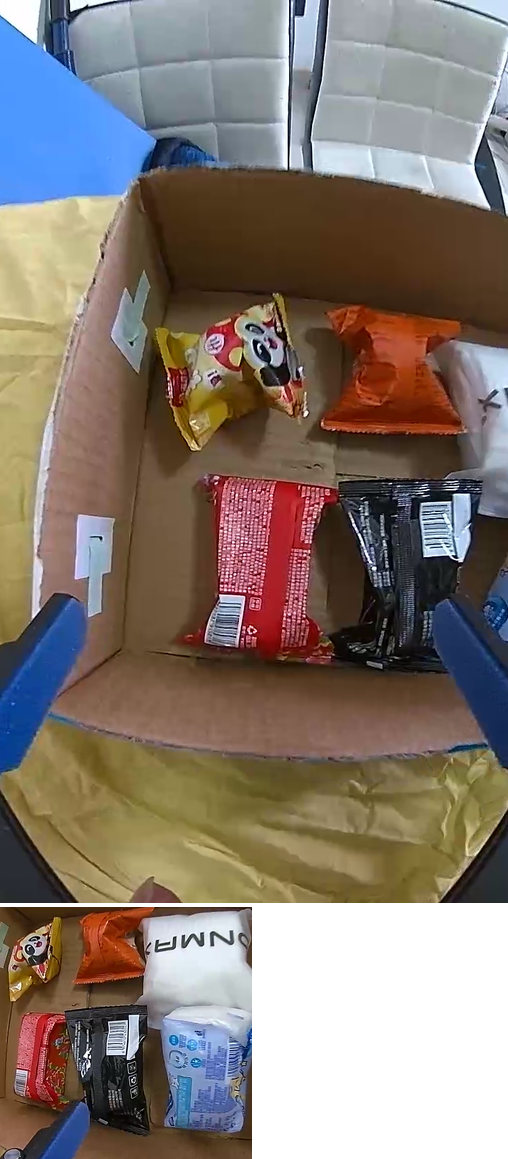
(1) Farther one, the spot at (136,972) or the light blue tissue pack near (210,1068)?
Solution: spot at (136,972)
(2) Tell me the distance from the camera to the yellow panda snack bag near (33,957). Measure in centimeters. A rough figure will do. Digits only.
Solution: 24
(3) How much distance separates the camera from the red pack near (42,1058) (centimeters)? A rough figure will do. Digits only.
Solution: 23
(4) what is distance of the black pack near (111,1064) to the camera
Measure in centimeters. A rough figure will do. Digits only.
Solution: 21
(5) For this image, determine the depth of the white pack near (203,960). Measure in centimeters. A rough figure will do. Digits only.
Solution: 16
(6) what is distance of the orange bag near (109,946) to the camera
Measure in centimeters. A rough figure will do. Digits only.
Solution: 21
